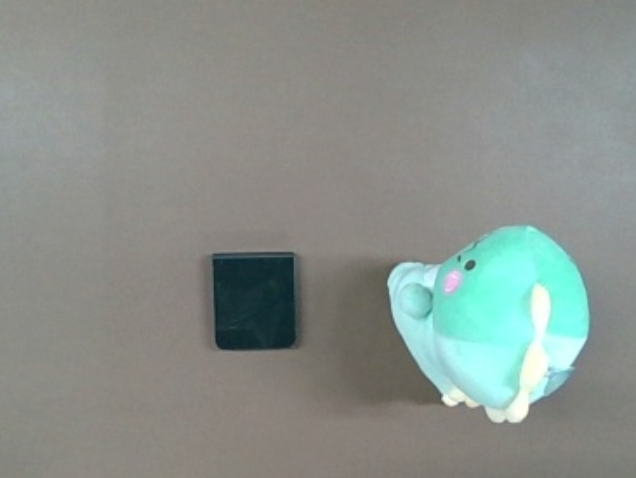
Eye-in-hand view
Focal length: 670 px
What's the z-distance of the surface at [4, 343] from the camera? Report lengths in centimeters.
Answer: 58
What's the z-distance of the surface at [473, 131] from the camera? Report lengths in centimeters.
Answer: 61
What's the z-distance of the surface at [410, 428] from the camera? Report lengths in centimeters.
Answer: 61
